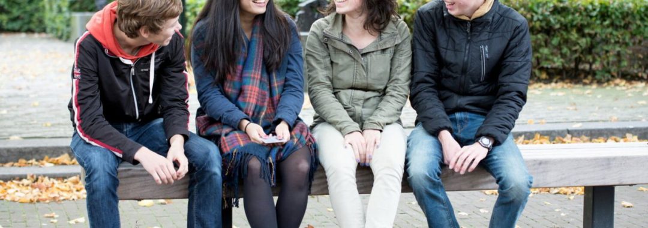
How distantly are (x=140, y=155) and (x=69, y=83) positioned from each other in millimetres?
8126

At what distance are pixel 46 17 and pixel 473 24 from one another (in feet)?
77.6

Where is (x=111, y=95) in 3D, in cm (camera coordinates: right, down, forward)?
(-91, -8, 350)

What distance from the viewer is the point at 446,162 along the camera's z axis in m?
3.67

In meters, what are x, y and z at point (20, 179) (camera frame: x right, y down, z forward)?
(-2.13, 0.46, 5.75)

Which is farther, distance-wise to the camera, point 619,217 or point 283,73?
point 619,217

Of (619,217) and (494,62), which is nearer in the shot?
(494,62)

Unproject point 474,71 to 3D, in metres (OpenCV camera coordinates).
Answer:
(0.71, -0.20, 3.86)

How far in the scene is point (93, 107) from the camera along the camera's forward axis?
11.1ft

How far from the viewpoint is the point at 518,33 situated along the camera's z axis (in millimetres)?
3883

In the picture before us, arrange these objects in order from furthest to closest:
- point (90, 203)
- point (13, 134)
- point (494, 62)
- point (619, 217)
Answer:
point (13, 134) → point (619, 217) → point (494, 62) → point (90, 203)

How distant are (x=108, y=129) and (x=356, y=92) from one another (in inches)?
47.6

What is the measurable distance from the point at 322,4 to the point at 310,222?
451cm

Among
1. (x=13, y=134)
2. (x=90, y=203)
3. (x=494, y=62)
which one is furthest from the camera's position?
(x=13, y=134)

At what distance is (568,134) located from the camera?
6.82 metres

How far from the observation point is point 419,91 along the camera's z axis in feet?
12.8

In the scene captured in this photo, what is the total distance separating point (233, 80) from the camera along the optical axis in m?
3.77

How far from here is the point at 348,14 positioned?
3.99 metres

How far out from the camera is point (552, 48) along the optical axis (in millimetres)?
10188

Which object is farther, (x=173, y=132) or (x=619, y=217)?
(x=619, y=217)

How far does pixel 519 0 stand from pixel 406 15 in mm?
1453

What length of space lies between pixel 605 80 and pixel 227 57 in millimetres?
7950

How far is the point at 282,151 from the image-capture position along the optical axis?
3572 millimetres
